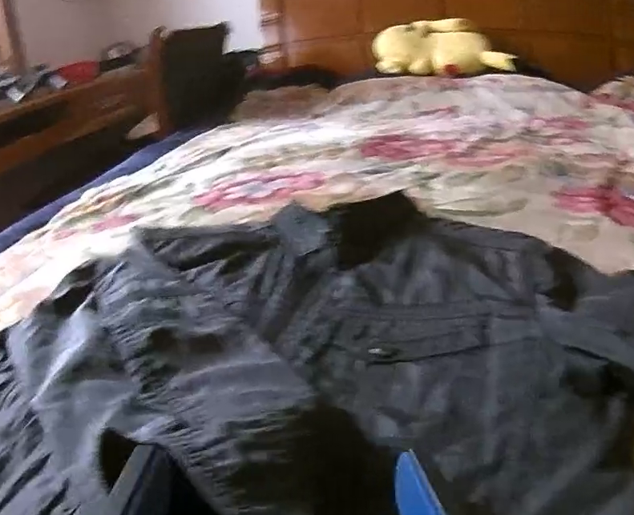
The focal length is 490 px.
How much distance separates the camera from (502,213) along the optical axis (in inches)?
25.67

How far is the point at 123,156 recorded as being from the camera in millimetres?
1737

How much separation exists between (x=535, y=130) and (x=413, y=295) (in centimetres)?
88.9

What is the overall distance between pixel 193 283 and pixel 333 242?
13.2 cm

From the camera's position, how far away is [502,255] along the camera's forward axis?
16.48 inches

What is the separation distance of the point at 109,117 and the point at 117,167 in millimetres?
689

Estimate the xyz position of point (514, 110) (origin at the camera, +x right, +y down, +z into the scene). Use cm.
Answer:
(53.6, -41.6, 131.1)

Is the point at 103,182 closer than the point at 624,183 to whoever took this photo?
No

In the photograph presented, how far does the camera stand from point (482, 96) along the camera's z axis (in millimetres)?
1414

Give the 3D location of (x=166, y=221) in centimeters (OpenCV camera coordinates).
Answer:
(-24.3, -6.3, 82.2)

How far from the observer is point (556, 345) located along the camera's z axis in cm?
27.8

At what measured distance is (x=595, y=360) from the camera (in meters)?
0.25

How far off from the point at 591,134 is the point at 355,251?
85.8 centimetres

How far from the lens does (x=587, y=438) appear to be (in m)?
0.21

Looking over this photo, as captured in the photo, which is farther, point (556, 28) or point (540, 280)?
point (556, 28)

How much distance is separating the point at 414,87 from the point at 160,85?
76.0cm

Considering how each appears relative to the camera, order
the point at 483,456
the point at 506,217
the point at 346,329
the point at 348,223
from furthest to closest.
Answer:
the point at 506,217, the point at 348,223, the point at 346,329, the point at 483,456

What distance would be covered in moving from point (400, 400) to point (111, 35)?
2.44 meters

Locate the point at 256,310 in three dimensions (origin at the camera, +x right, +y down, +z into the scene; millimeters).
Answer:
(-47, 41, 401)

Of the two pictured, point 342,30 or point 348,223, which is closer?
point 348,223

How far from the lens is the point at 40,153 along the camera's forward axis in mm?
1488

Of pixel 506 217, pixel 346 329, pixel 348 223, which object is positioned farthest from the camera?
pixel 506 217

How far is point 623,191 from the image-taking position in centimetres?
66.3
